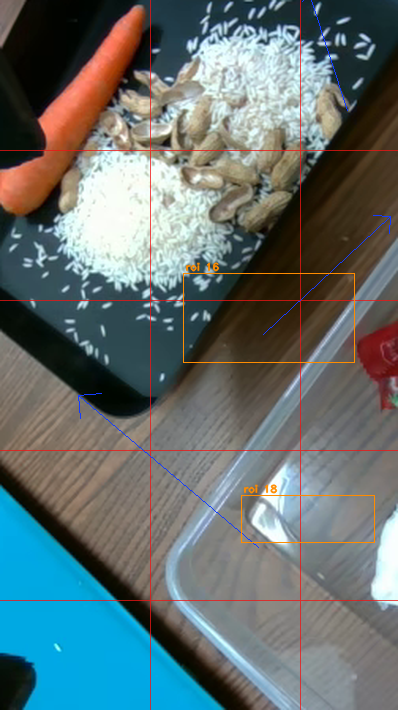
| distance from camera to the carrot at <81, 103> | 0.309 m |
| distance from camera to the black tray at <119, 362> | 0.311 m |
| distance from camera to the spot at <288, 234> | 0.291 m |
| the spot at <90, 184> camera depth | 0.319 m |
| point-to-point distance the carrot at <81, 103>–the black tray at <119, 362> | 0.149 m |
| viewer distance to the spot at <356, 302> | 0.190 m |
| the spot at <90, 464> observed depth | 0.315 m |
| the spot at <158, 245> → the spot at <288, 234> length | 0.074 m |
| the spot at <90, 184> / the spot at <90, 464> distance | 0.169 m |
